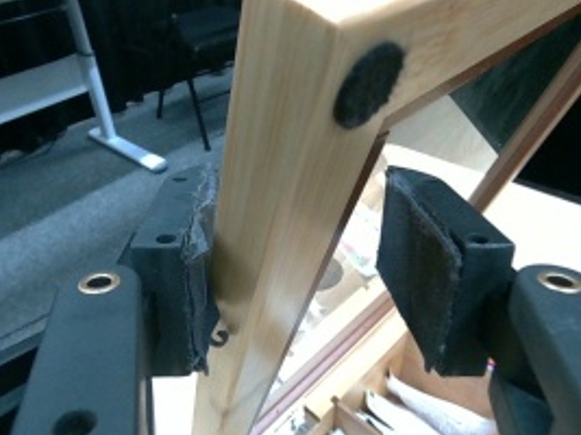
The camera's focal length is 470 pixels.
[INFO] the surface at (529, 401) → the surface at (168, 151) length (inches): 78.5
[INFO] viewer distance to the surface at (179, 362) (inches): 3.3
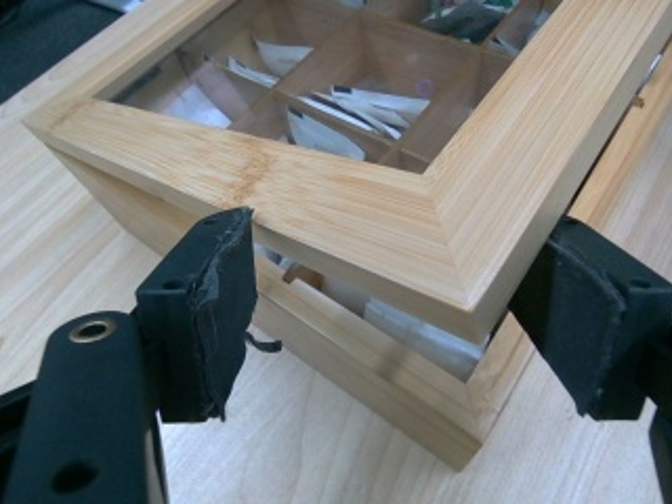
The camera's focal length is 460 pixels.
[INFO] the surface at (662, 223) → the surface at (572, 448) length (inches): 5.1
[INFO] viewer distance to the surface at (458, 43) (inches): 8.3
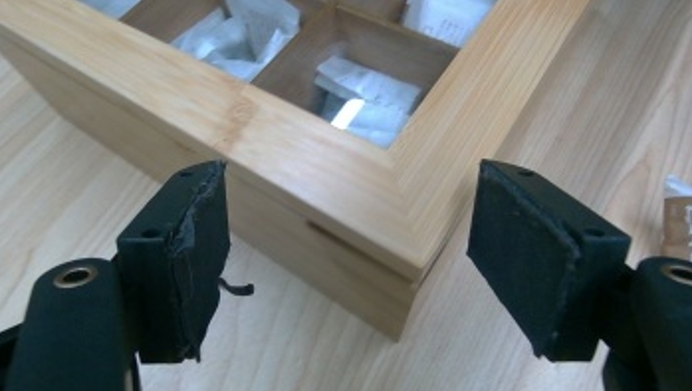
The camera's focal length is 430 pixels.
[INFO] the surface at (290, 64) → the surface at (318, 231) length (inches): 2.7
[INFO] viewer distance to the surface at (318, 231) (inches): 4.9
